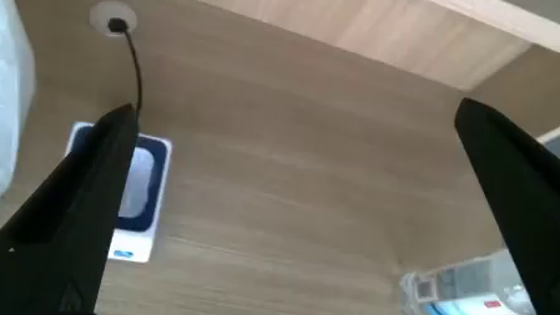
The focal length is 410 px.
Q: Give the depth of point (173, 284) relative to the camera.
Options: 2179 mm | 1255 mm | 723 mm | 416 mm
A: 416 mm
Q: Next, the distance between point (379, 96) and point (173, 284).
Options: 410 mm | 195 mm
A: 410 mm
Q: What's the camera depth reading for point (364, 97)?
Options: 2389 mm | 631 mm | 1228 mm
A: 631 mm
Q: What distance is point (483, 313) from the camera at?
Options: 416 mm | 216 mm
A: 416 mm
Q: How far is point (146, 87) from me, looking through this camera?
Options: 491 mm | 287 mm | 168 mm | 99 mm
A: 491 mm
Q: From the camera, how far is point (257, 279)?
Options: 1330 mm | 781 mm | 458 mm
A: 458 mm
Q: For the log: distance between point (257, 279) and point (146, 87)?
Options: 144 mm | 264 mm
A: 264 mm
